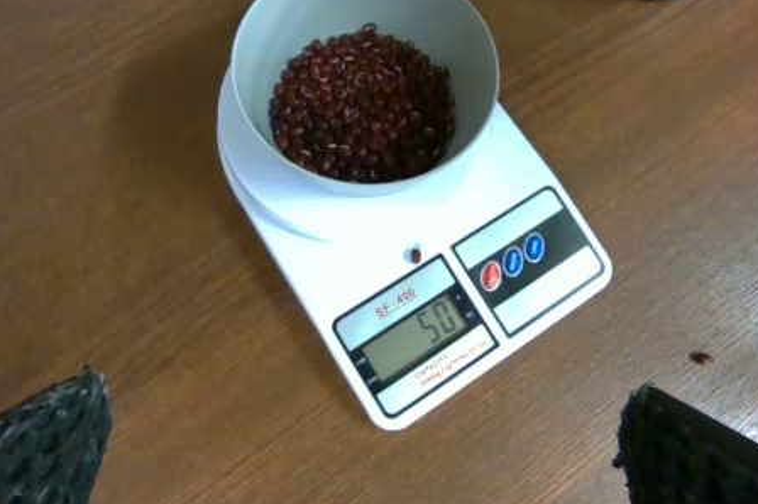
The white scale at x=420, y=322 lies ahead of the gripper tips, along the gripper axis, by 0.155 metres.
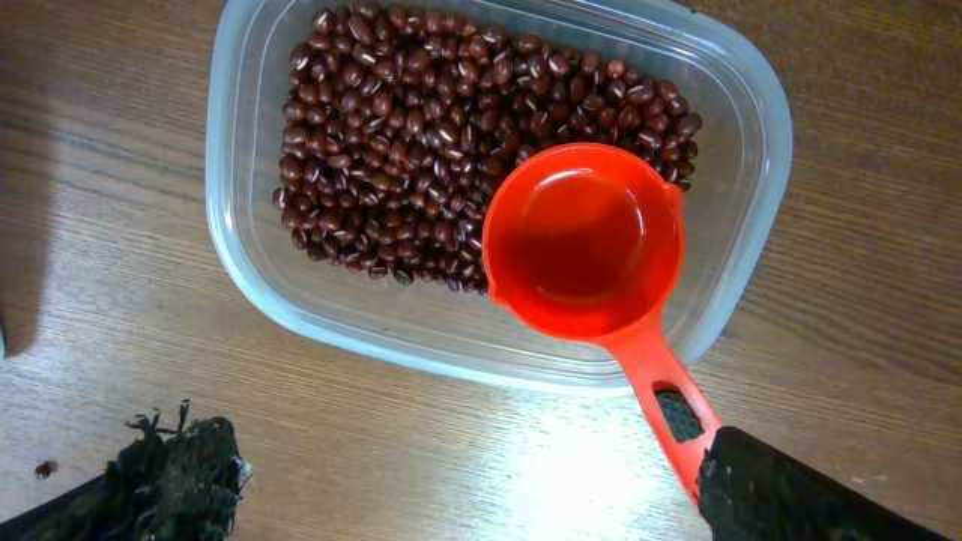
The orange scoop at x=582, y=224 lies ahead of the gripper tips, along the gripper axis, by 0.077 metres.
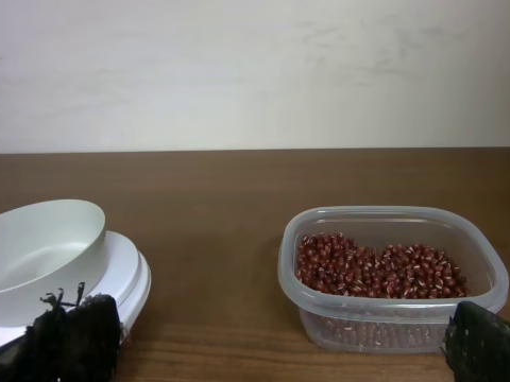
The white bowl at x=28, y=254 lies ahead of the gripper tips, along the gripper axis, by 0.190 metres.
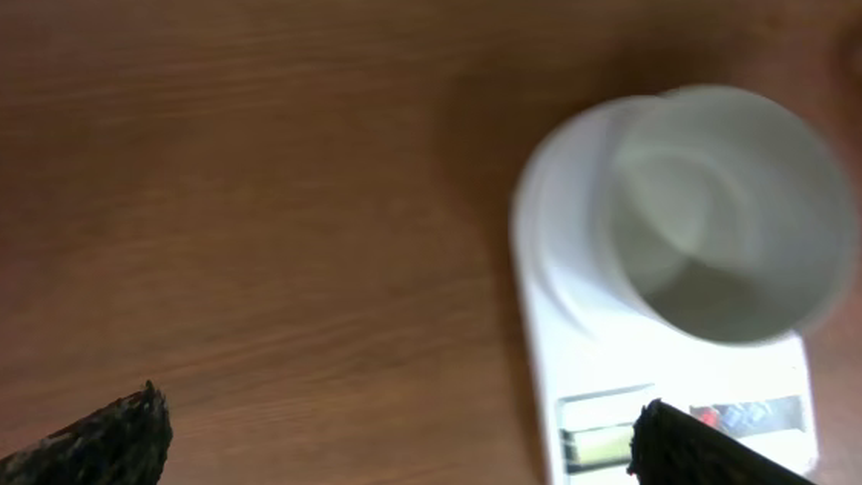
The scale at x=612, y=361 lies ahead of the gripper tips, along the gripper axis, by 0.147 metres.
